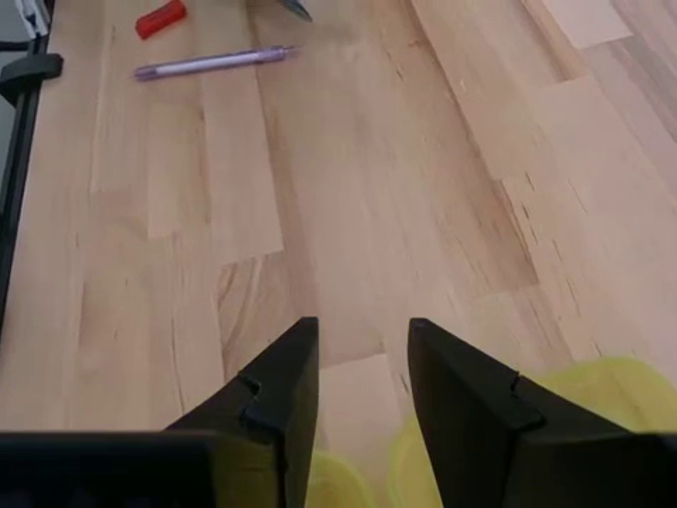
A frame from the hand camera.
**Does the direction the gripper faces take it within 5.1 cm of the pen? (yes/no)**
no

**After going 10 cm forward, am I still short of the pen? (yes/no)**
yes

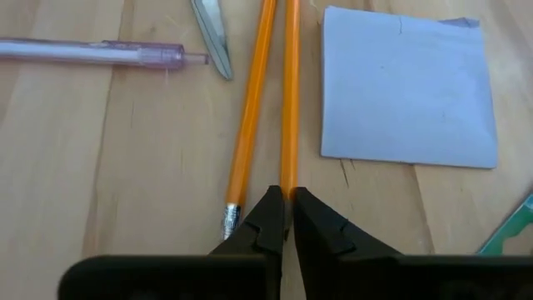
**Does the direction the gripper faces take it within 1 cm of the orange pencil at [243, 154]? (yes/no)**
no

